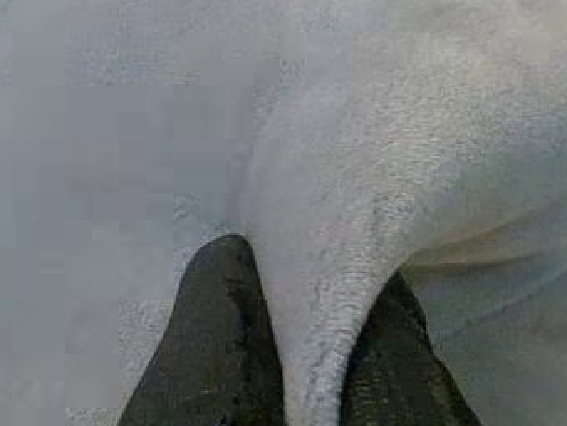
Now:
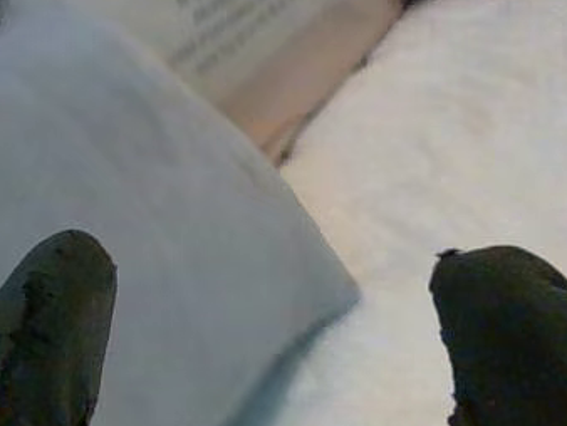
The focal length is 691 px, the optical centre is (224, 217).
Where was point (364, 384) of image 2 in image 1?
hidden
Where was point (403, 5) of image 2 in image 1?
out of view
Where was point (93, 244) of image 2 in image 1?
on the gripper
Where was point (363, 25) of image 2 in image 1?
out of view
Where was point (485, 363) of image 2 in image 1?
on the gripper
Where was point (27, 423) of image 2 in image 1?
on the gripper
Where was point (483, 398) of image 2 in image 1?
on the gripper
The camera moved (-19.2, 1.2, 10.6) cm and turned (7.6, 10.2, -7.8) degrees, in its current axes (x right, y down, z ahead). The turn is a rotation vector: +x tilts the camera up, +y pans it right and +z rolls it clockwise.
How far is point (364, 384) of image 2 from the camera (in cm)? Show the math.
In image 1: hidden, so can't triangulate
Depth ~ 36.7 cm
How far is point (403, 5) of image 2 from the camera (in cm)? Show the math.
In image 1: out of view, so can't triangulate
Depth ~ 100.1 cm
